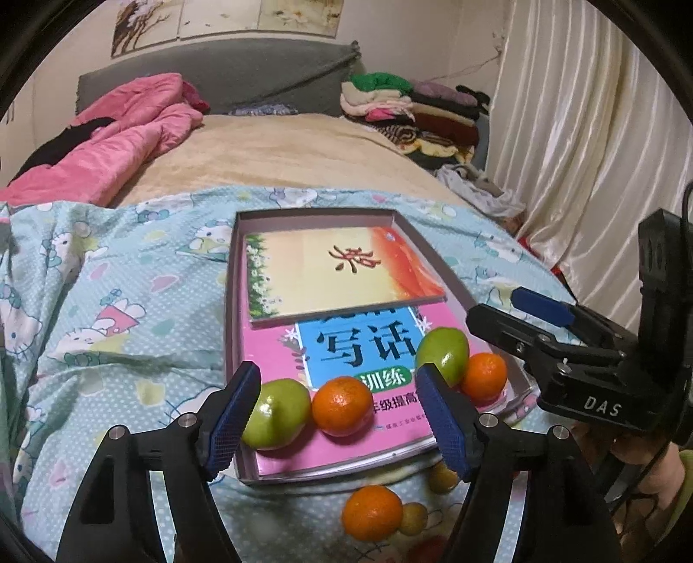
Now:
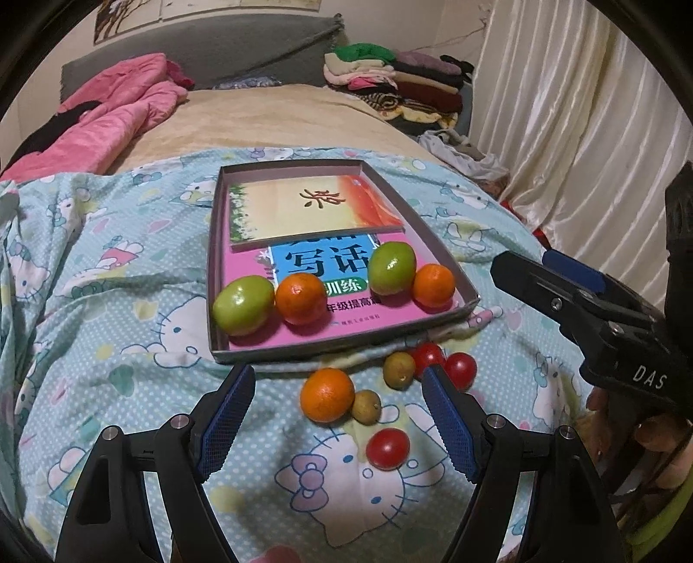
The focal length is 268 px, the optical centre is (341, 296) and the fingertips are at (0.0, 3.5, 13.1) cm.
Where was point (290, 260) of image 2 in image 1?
[323, 344]
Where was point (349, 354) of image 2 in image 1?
[396, 467]
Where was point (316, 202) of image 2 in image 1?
[349, 264]
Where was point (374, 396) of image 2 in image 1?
[421, 509]
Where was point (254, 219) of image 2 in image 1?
[277, 286]
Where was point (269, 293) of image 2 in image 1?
[306, 406]
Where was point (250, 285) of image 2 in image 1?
[282, 394]
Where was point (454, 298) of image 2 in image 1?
[505, 390]
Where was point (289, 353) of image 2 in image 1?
[330, 475]
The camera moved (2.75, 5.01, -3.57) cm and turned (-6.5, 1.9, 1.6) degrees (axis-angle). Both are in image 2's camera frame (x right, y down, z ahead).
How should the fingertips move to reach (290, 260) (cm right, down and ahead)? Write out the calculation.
Match in image 1: (323, 344)
Lens distortion: small
Corrected for the turn = (323, 344) rotated by (6.5, -1.9, -1.6) degrees = (315, 314)
Parallax in y = 314 - 260 = 54 px
Pixels from centre = 314 - 296 = 18 px
Depth = (focal length * move down - pixels from centre * move ahead) / parallax = (268 * 5.01 - 18 * (-3.57)) / 54 = (1342.68 - (-64.26)) / 54 = 1406.94 / 54 = 26.1 cm
Right of the camera = (x - centre x) * depth / focal length = (290 - 341) * 26.1 / 268 = -5.0 cm
Down from the camera = (y - centre y) * depth / focal length = (260 - 296) * 26.1 / 268 = -3.5 cm
From the fingertips = (right, down, depth) - fingertips = (-5.0, -3.5, 26.1) - (0.0, 3.5, 13.1) = (-5.0, -7.0, 13.0) cm
Between the fingers? no
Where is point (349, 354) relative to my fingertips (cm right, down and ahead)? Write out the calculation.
Match in image 1: (396, 467)
Lens distortion: too large to triangulate
Depth by eye ~ 19.2 cm
Right of the camera = (x - centre x) * depth / focal length = (349 - 341) * 19.2 / 268 = 0.6 cm
Down from the camera = (y - centre y) * depth / focal length = (354 - 296) * 19.2 / 268 = 4.2 cm
From the fingertips = (right, down, depth) - fingertips = (0.6, 4.2, 19.2) - (0.0, 3.5, 13.1) = (0.6, 0.7, 6.1) cm
Between the fingers? no
